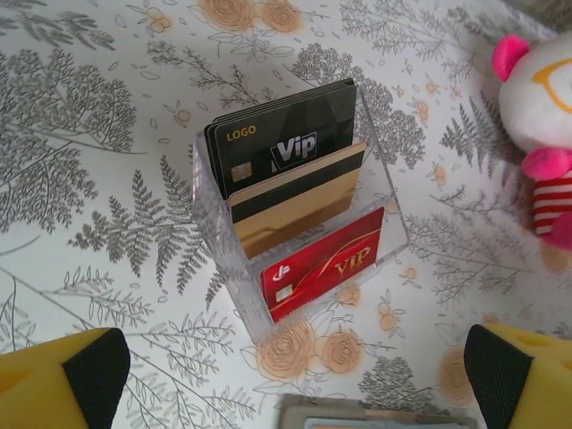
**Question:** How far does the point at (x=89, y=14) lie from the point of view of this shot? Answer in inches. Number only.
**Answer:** 8.3

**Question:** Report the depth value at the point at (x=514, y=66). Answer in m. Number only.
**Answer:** 0.304

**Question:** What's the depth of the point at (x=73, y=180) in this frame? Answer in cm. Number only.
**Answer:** 19.1

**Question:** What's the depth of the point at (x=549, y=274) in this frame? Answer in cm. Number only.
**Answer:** 32.9

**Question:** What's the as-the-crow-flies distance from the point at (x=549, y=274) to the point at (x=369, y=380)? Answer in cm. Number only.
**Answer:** 22.1

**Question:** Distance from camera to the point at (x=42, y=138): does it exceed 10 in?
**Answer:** No.

